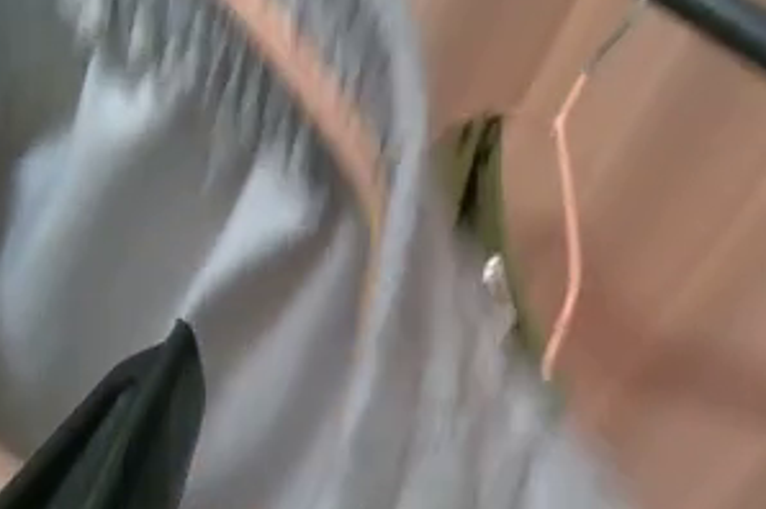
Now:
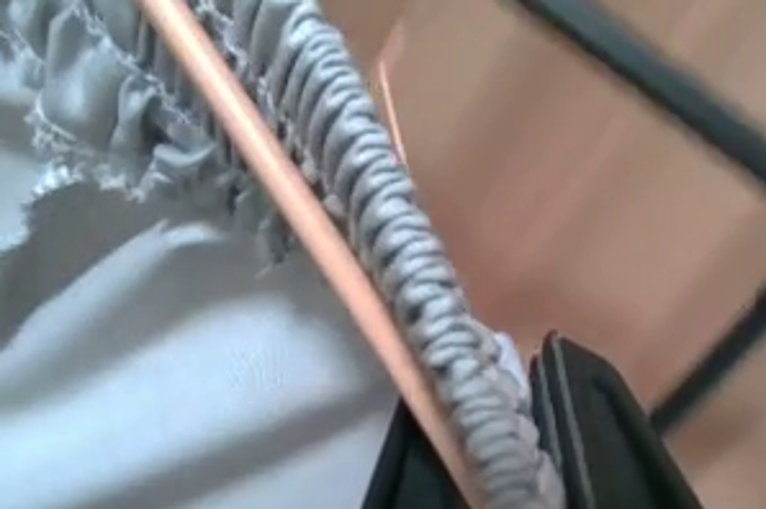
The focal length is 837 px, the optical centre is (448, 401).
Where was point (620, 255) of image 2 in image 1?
out of view
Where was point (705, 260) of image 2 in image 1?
out of view
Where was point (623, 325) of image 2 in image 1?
out of view
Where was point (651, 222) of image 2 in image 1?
out of view
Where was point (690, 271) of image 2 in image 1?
out of view
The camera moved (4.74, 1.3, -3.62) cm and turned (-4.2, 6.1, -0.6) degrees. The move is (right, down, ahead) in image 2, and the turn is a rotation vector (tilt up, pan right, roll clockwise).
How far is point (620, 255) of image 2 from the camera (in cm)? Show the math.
Match in image 1: out of view, so can't triangulate
Depth by eye ≈ 71.7 cm
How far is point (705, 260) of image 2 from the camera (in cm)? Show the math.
Match in image 1: out of view, so can't triangulate
Depth by eye ≈ 70.2 cm
